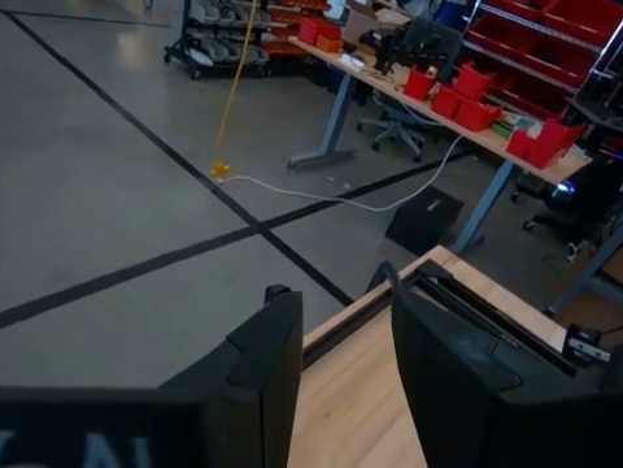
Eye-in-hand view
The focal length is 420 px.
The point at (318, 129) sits 367.8 centimetres from the camera.
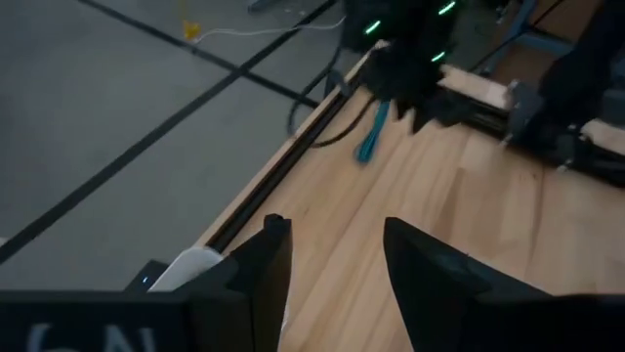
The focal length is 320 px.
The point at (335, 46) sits 230.5 centimetres from the camera.
